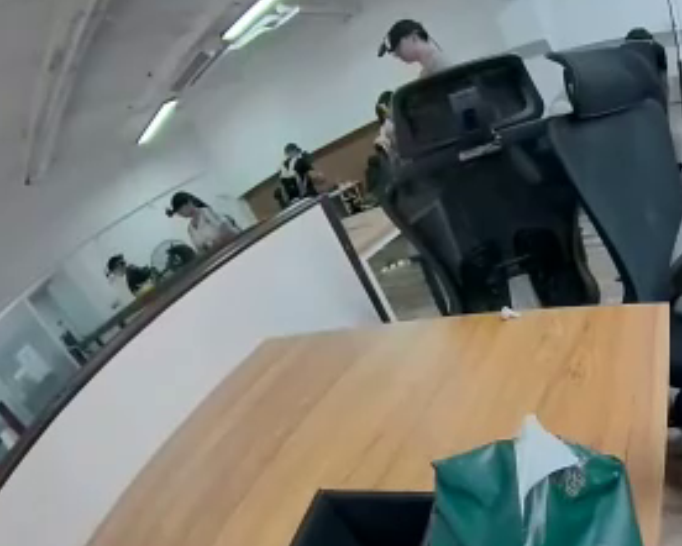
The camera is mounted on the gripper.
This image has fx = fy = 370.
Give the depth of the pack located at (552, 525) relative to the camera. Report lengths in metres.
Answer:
About 0.088 metres from the camera.
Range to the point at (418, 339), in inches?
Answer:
25.9 inches.
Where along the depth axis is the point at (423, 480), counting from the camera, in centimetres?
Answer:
I'd estimate 35.6 centimetres.
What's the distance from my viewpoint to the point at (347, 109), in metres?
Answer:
Estimated at 4.762 metres.
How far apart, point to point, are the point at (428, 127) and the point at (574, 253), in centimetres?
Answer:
About 53.5 centimetres.
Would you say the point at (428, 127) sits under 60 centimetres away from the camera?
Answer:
nope
